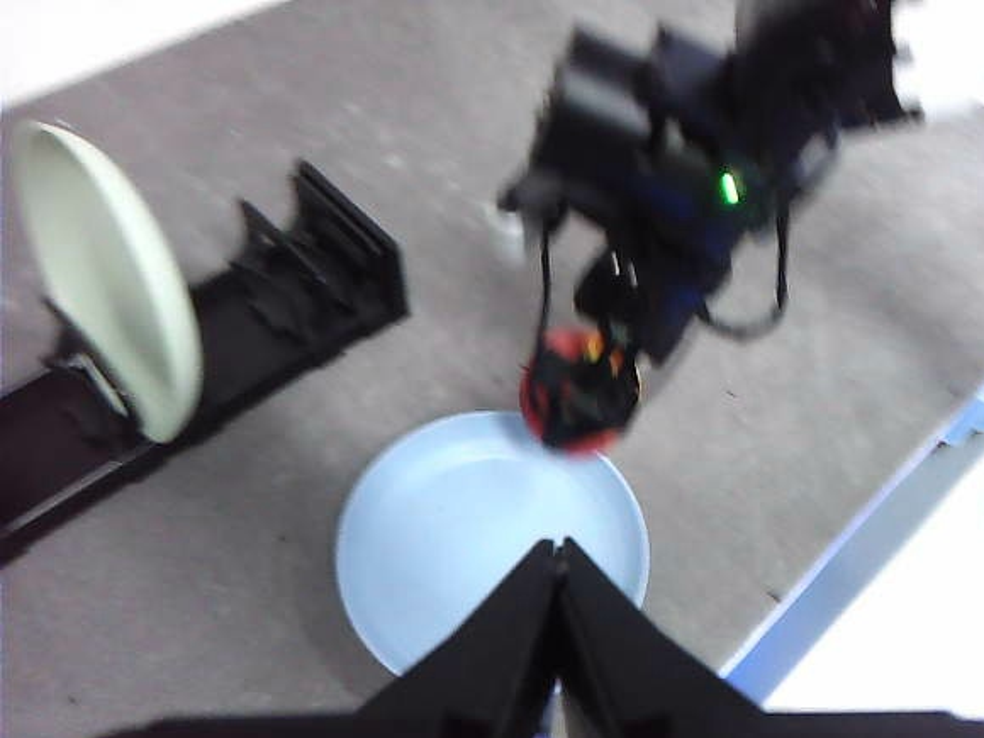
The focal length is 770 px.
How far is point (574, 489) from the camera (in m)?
0.540
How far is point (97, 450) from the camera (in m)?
0.530
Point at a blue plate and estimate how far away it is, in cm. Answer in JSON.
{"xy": [465, 492], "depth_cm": 53.5}
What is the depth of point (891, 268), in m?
0.694
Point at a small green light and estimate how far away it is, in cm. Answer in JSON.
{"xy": [730, 187], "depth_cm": 36.2}
